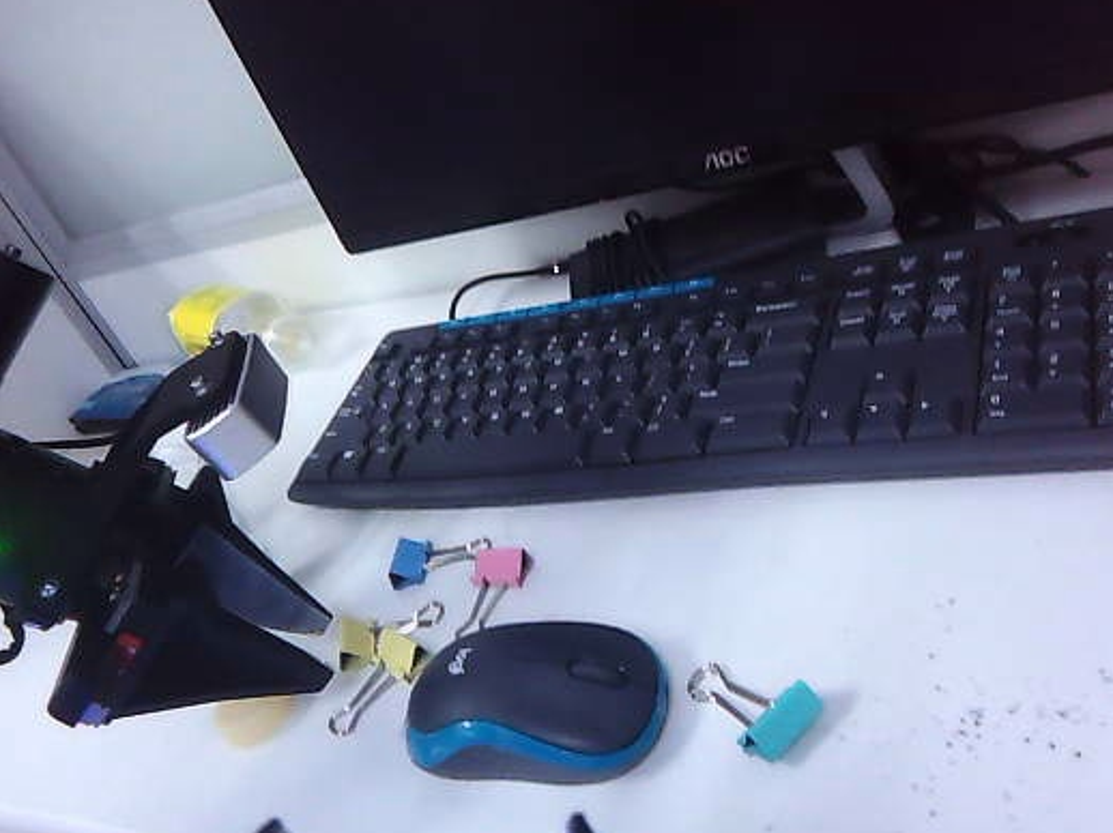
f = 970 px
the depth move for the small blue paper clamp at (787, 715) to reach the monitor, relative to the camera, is farther
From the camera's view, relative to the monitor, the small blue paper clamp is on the right.
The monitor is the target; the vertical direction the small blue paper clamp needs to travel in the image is up.
